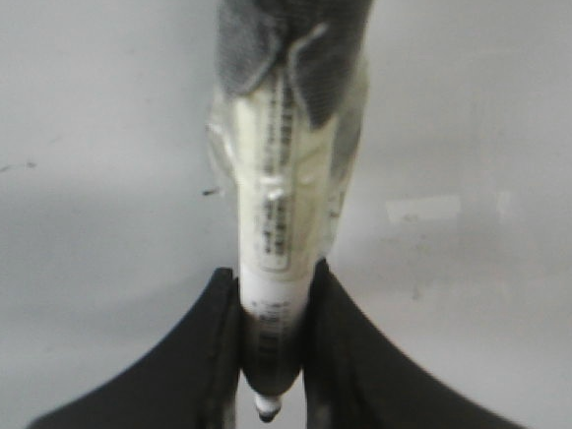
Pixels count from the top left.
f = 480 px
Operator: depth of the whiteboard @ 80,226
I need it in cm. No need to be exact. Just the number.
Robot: 11
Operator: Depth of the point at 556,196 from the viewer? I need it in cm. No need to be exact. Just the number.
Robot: 12
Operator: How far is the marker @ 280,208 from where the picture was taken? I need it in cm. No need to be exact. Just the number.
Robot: 8
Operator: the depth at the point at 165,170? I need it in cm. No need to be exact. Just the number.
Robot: 11
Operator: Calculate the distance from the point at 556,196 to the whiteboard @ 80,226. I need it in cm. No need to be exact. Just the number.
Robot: 11
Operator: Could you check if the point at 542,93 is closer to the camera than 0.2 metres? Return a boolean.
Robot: true
